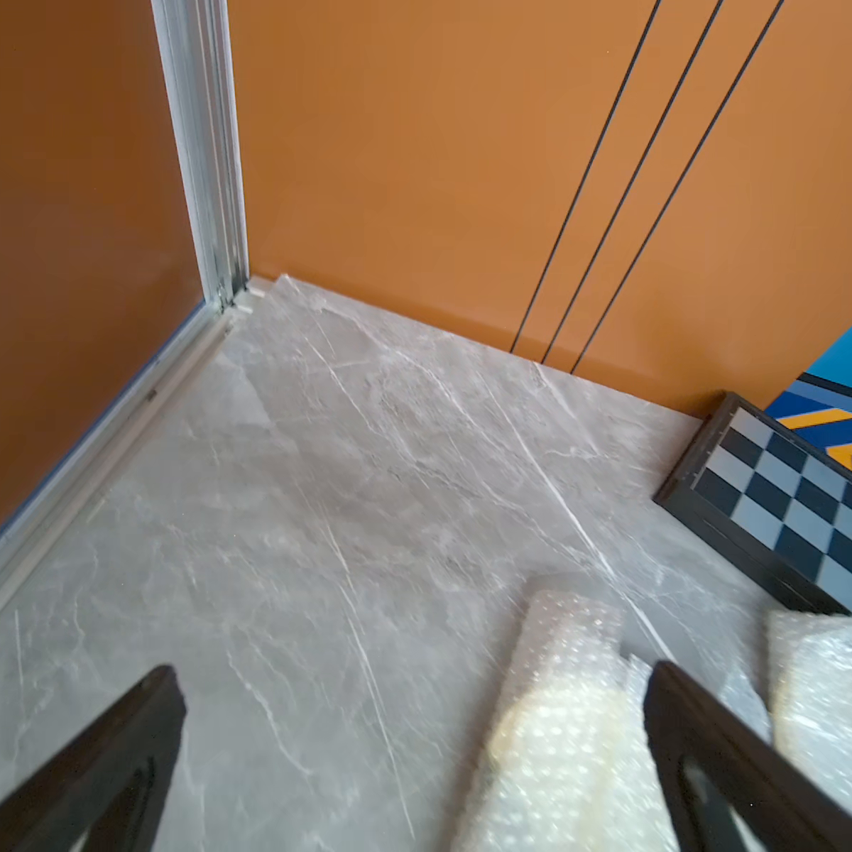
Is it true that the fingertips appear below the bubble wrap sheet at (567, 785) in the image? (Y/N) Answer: N
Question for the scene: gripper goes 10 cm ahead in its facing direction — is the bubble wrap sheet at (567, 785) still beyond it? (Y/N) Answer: N
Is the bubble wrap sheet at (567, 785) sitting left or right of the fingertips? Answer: right
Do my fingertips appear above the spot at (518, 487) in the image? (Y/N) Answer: N
